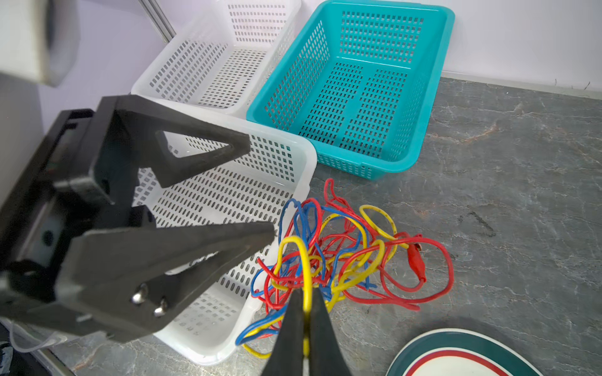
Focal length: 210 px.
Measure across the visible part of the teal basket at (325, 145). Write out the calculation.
Actual size ≈ 26.1 cm
Edges: (282, 58), (434, 101)
Apparent size = √((434 − 282)² + (101 − 58)²) = 158 px
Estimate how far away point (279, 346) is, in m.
0.061
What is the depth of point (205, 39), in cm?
54.1
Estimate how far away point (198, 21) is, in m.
0.520
